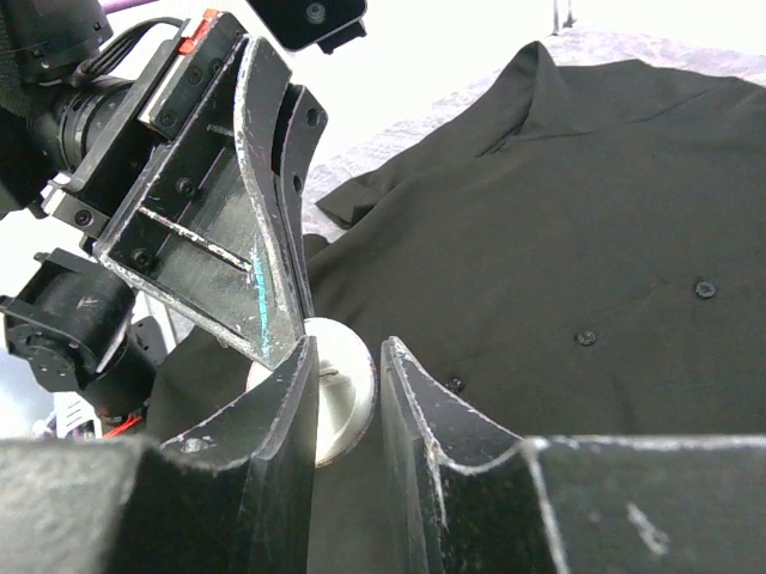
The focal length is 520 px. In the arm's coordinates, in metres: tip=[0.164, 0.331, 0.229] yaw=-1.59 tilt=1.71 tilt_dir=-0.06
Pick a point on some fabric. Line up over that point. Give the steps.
Fabric: pixel (599, 250)
Where the gripper would land: (349, 346)
Gap right in the picture: about 0.154 m
Gap up in the picture: about 0.238 m
Picture right, in the arm's axes = (cos(yaw), sin(yaw)) = (cos(-1.59), sin(-1.59)) = (-0.019, -1.000)
Picture up, in the arm's axes = (-sin(yaw), cos(yaw)) = (1.000, -0.019)
Move = gap right * picture right + gap up * picture up = 0.154 * (-0.019, -1.000) + 0.238 * (1.000, -0.019) = (0.235, -0.159) m
Target = tip + move = (0.164, 0.331) + (0.235, -0.159) = (0.399, 0.172) m
Length of the move = sqrt(0.235^2 + (-0.159)^2) = 0.284 m
Lined up before the move (within 0.02 m)? 0.284 >= 0.02, so no
